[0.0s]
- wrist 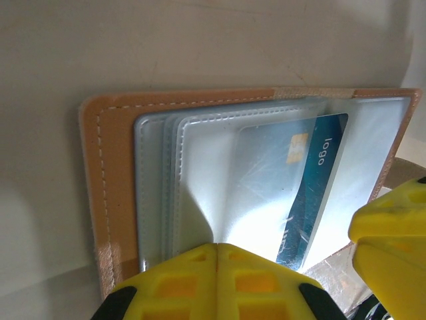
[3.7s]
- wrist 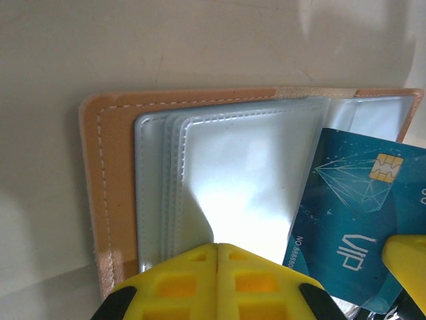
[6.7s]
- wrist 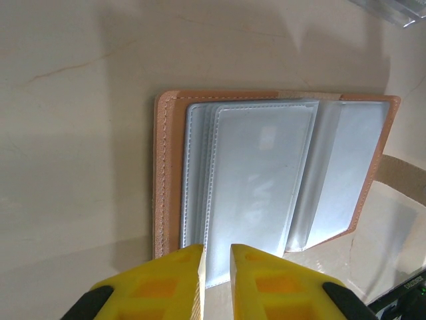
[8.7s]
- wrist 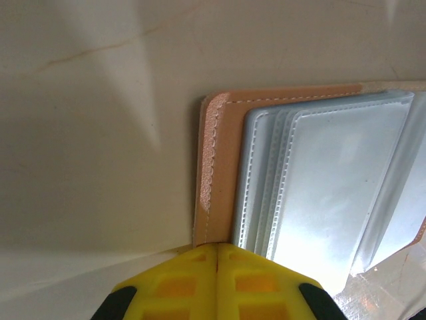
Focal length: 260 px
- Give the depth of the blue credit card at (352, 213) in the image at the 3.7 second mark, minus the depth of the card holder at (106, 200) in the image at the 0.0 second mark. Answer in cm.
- 4.0 cm
